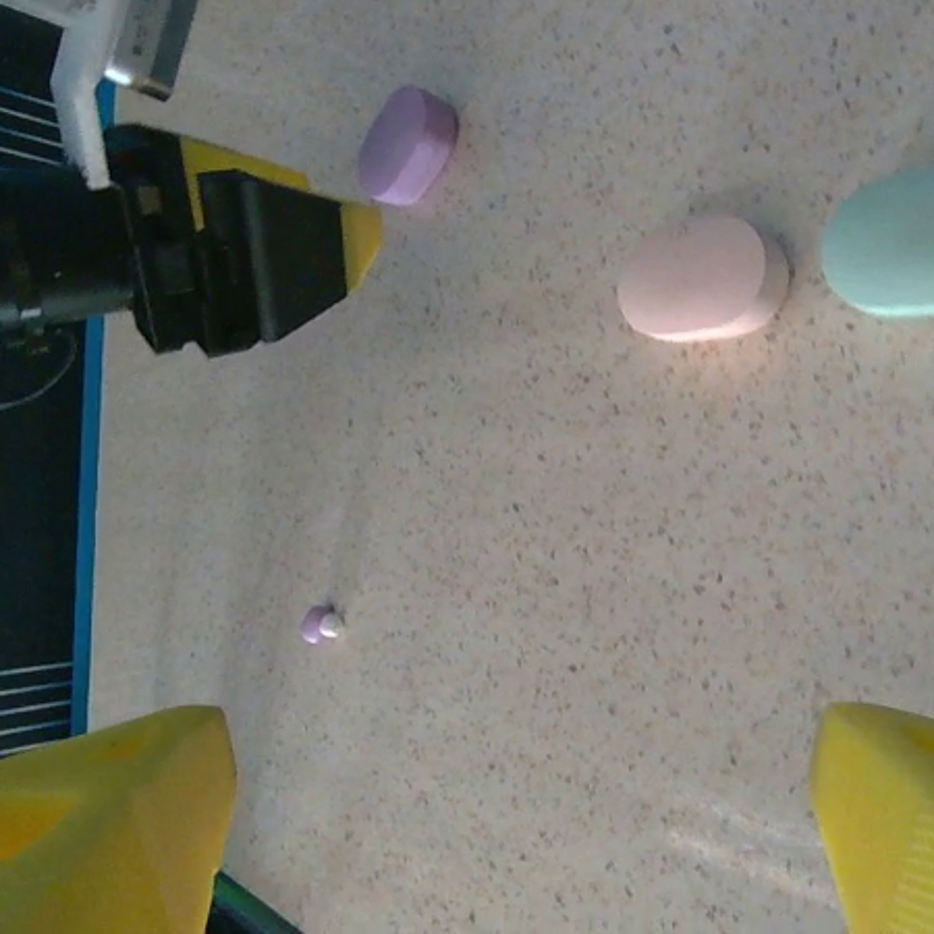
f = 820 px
### Looking at this image, is the pink case seen at [702, 277] narrow enough for a gripper whose fingers open to 0.1 m?
yes

### answer left or right: which way must the pink case seen at [702, 277] move to be horizontally centred in the image?
left

